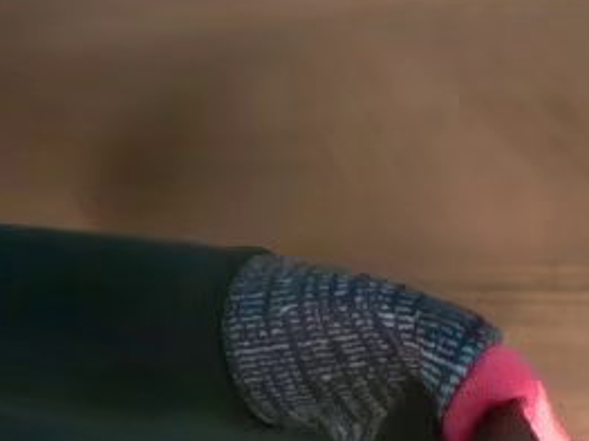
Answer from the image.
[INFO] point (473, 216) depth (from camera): 55.1 centimeters
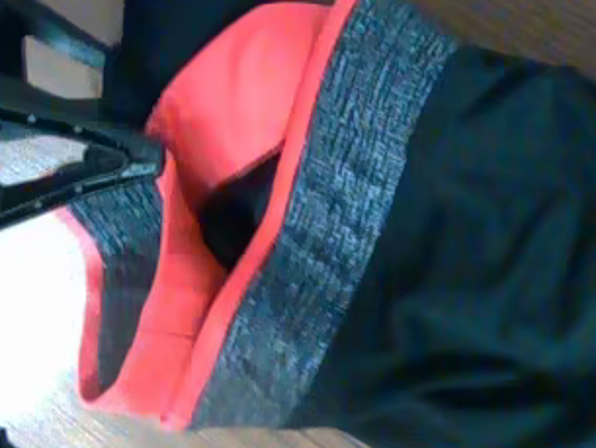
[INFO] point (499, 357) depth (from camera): 23.0 centimeters
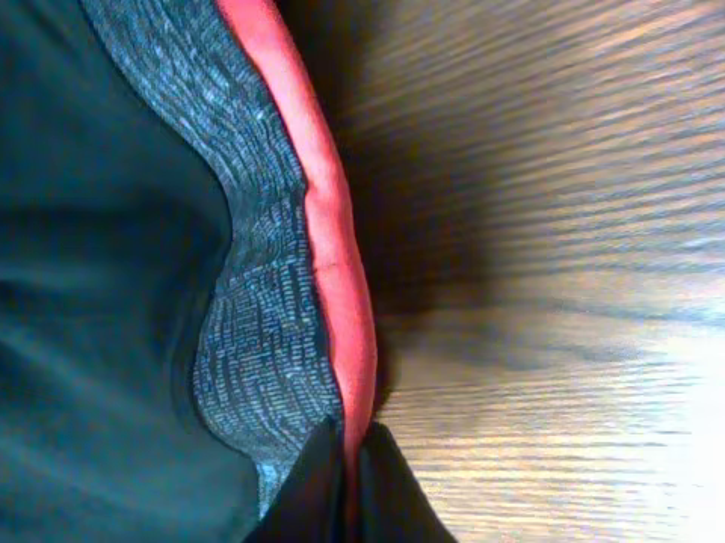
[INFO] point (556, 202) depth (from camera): 11.0 centimeters
